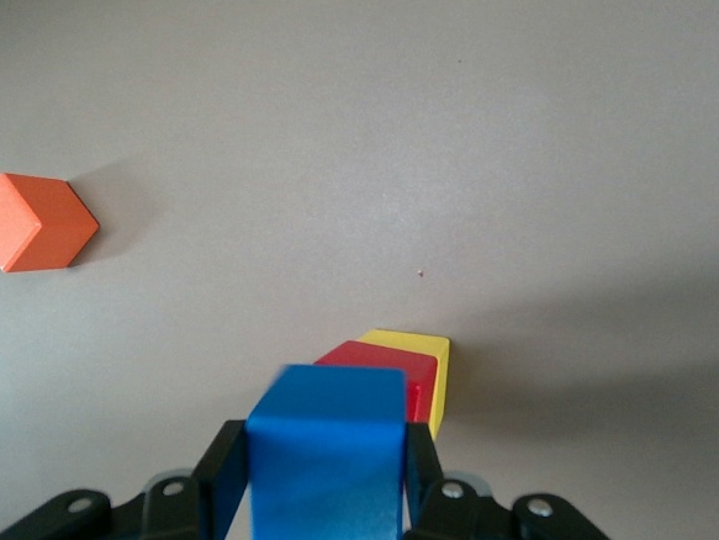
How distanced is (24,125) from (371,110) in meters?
0.282

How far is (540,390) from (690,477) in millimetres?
87

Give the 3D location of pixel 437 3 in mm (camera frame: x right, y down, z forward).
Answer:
(45, -155, 276)

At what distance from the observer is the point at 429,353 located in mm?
254

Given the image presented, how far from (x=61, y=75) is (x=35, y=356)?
221 mm

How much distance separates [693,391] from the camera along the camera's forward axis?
24.9cm

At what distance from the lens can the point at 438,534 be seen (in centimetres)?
9.4

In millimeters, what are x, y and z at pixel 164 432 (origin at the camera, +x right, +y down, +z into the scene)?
(-144, 120, 349)

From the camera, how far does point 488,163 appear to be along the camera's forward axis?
0.272 metres

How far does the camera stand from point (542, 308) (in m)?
0.269

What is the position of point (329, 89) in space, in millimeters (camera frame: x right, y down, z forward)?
(-18, -112, 297)

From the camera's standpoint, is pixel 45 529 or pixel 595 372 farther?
pixel 595 372

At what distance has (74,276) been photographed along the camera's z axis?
36.5 centimetres

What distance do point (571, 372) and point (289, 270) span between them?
0.181 m

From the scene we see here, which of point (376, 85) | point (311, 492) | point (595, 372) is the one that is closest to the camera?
point (311, 492)

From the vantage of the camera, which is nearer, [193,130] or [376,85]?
[376,85]

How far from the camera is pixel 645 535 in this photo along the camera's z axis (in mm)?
260

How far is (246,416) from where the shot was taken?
0.328 m

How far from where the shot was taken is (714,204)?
24.1 cm

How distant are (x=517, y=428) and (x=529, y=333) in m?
0.057

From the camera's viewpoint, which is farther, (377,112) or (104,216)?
(104,216)

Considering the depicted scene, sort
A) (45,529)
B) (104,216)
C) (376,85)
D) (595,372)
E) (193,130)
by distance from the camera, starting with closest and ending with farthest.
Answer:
(45,529), (595,372), (376,85), (193,130), (104,216)

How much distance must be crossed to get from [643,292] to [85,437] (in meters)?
0.404
